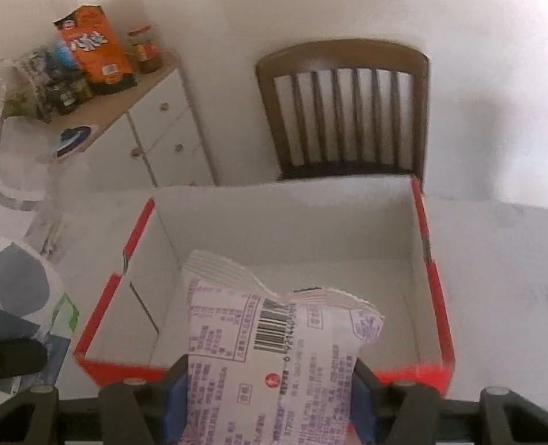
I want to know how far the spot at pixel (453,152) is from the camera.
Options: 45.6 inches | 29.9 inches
45.6 inches
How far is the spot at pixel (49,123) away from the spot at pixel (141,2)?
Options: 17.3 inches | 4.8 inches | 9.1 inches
17.3 inches
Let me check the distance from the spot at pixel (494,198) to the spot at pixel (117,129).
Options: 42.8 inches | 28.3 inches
42.8 inches
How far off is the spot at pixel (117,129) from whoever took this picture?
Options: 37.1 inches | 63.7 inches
37.1 inches
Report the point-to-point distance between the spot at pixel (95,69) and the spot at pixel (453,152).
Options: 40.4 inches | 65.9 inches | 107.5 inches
40.4 inches
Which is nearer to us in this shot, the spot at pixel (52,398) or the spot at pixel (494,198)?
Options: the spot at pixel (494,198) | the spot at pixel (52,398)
the spot at pixel (52,398)
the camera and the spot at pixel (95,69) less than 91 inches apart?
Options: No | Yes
Yes
